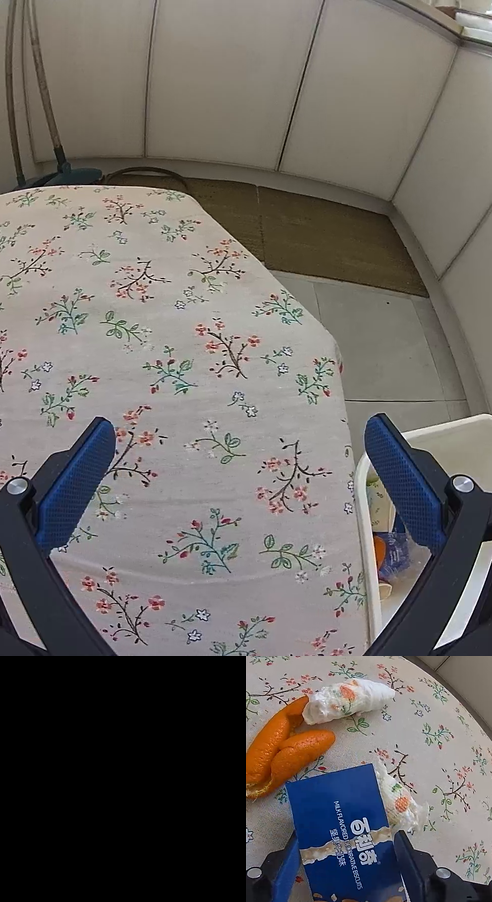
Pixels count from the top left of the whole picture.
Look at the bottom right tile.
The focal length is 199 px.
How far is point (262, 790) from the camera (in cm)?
11.5
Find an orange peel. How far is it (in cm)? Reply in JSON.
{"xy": [283, 759], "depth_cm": 11.7}
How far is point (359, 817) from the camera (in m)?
0.112
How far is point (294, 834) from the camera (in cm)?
10.9
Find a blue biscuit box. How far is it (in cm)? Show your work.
Position in the image: (347, 846)
Edge pixels: (301, 858), (391, 835)
Apparent span = sqrt((391 - 301)^2 + (858 - 835)^2) = 93 px
True span: about 5.3 cm
Distance = focal length * true span / apparent span = 199 * 5.3 / 93 = 11.3 cm
